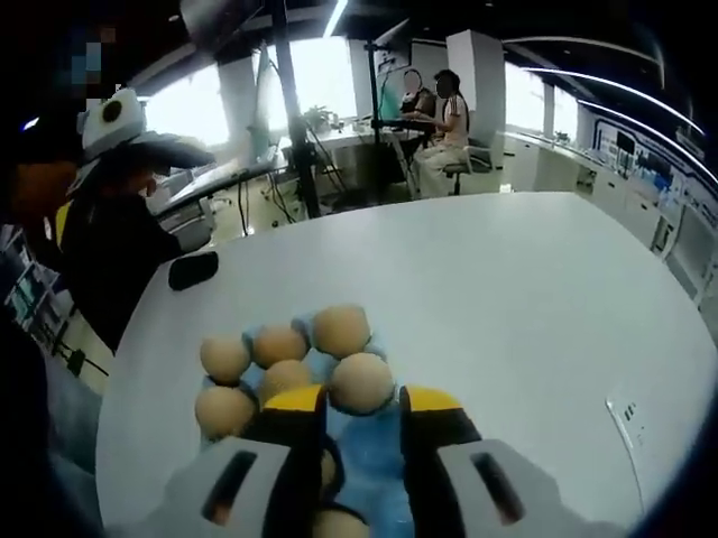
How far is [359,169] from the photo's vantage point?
2.089 metres

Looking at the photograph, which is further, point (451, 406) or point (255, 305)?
point (255, 305)

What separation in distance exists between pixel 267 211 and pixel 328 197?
2.368ft

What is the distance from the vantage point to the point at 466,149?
4.900ft

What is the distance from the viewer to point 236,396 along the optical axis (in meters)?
0.123

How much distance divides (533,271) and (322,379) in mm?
283

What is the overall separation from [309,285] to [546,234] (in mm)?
399

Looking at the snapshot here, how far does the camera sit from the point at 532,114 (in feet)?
10.341

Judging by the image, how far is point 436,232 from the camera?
13.37 inches

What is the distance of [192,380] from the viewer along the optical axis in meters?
0.174

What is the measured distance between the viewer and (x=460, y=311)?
0.720 feet

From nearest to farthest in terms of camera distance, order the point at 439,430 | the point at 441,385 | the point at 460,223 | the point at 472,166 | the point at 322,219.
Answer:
the point at 439,430, the point at 441,385, the point at 460,223, the point at 322,219, the point at 472,166

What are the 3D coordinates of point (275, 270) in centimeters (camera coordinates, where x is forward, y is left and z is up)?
(30.0, 11.5, 0.7)

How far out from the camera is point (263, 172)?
38.5 centimetres

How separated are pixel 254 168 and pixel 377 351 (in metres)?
0.381

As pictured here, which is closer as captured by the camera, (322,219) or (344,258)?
(344,258)

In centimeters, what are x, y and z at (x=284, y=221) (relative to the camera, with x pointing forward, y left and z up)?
(207.7, 71.7, 50.9)
